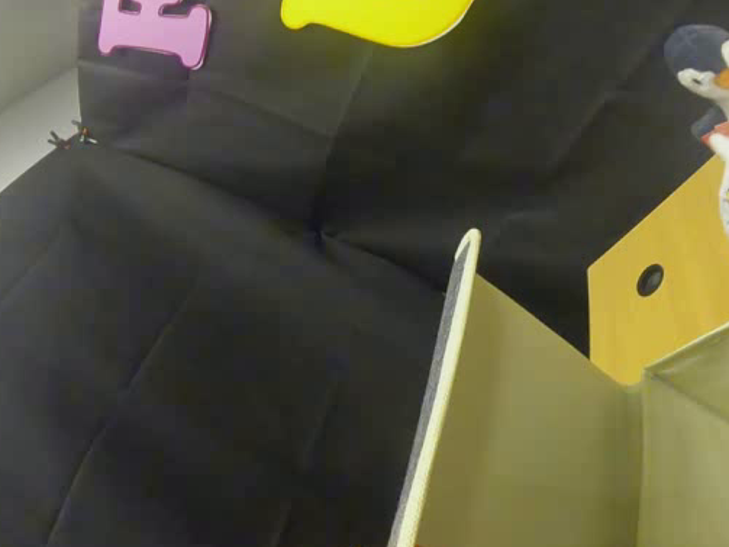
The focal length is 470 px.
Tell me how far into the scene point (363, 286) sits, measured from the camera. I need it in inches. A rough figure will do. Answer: 42 inches
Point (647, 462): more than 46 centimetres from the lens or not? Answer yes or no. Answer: no
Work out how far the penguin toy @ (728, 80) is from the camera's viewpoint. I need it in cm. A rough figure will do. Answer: 35 centimetres
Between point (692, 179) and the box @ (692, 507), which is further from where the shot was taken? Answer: point (692, 179)
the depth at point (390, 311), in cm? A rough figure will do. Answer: 104 centimetres
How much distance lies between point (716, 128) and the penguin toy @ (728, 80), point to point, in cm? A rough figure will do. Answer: 8 centimetres
